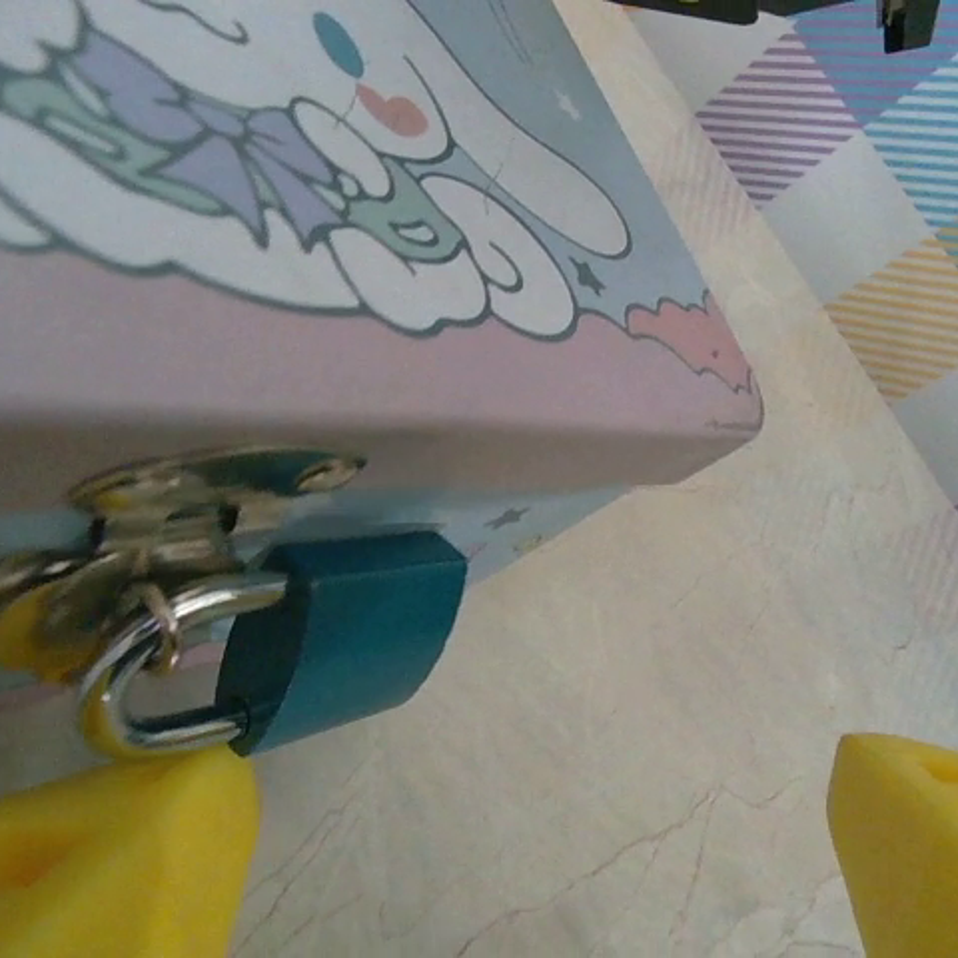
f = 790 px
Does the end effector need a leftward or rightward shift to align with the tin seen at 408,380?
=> left
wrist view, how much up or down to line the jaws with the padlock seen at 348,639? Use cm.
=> 2.2 up
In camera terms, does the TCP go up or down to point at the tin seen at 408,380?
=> up
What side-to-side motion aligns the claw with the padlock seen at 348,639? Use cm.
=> 2.0 to the left
